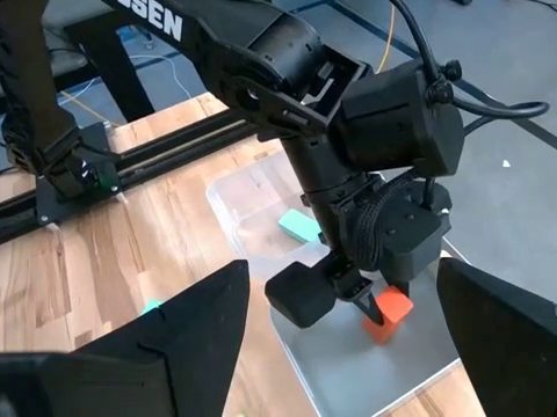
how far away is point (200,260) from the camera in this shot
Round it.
53 cm

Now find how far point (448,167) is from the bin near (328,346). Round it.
26 cm

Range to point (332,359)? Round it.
41 cm

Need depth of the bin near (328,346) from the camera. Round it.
42 cm

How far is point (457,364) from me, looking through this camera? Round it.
38 cm

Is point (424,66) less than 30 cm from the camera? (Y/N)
Y

